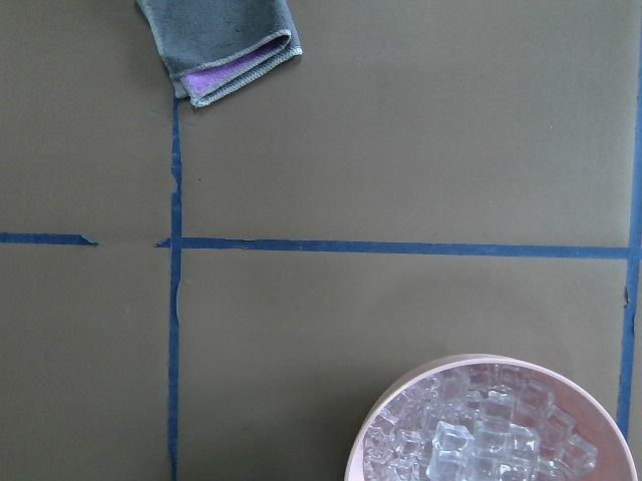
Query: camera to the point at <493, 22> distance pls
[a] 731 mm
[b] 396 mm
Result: b
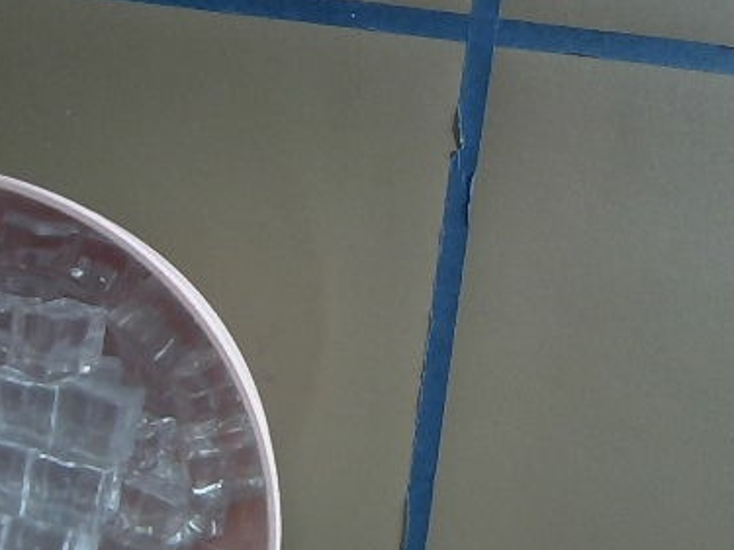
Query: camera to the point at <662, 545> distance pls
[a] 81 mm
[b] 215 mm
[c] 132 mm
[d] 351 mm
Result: d
